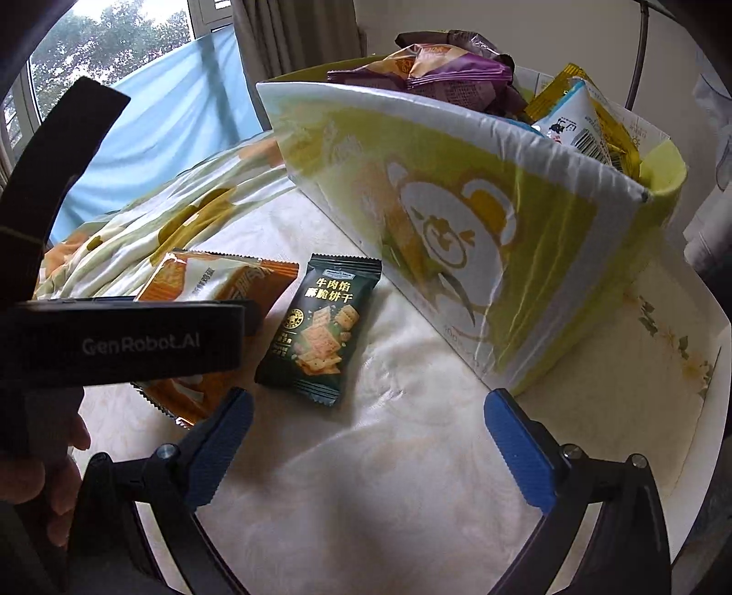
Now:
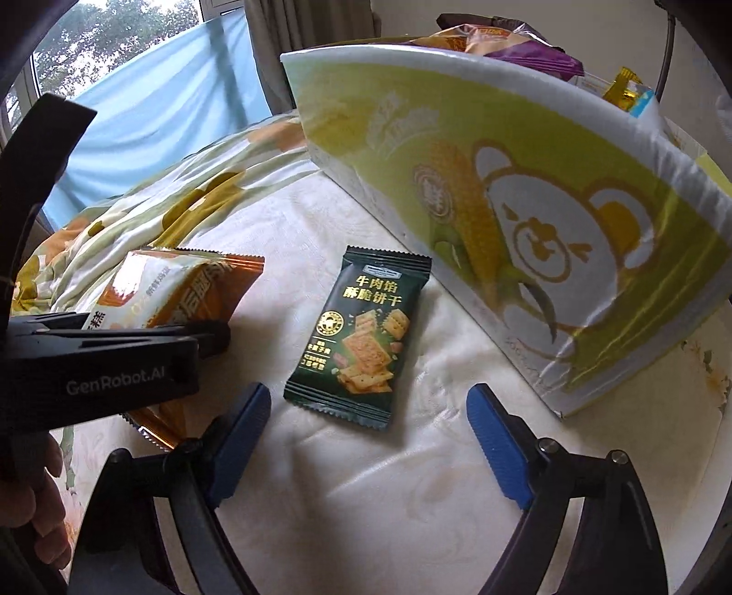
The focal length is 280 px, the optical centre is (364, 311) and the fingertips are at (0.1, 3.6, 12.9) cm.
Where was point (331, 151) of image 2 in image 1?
[302, 171]
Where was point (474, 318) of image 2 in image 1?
[420, 311]
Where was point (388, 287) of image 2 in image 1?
[342, 287]
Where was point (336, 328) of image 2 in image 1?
[297, 322]
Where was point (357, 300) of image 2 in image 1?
[316, 299]
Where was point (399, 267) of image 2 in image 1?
[354, 270]
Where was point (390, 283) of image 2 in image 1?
[344, 283]
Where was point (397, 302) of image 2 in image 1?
[348, 299]
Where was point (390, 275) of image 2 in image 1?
[344, 277]
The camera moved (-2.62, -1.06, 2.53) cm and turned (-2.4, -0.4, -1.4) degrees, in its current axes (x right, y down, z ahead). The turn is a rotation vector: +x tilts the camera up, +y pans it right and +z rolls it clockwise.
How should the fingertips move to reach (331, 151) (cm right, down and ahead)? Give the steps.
Same point in image 1: (302, 171)
Lens distortion: too large to triangulate
Depth ≈ 18.4 cm
Right of the camera ≈ -2.5 cm
Down from the camera ≈ -12.0 cm
From the fingertips = (right, down, depth) - fingertips = (-2.5, -12.0, 18.4) - (0.1, 3.6, 12.9) = (-2.6, -15.6, 5.5) cm
Would closing now pinch that exact spot? no
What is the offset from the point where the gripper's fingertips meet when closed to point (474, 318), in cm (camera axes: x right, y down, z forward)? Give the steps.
Same point in image 1: (420, 311)
Lens distortion: too large to triangulate
Depth ≈ 14.6 cm
Right of the camera ≈ 6.1 cm
Down from the camera ≈ 0.4 cm
From the fingertips = (right, down, depth) - fingertips = (6.1, 0.4, 14.6) - (0.1, 3.6, 12.9) = (6.0, -3.2, 1.7) cm
Would closing now pinch that exact spot? no
